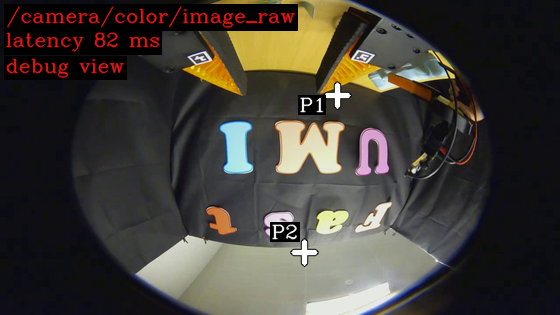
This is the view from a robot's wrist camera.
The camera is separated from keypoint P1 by 70.2 centimetres.
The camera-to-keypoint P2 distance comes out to 189.1 centimetres.
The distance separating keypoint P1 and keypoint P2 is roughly 267.2 centimetres.
